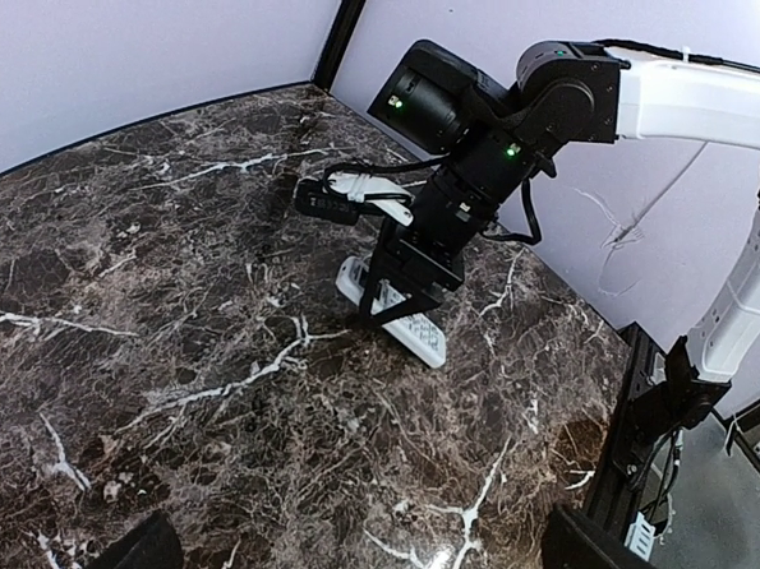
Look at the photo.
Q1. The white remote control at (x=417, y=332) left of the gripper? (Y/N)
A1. N

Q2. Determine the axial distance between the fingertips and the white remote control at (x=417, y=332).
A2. 30.8 cm

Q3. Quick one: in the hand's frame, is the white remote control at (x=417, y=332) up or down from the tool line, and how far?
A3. 10.3 cm down

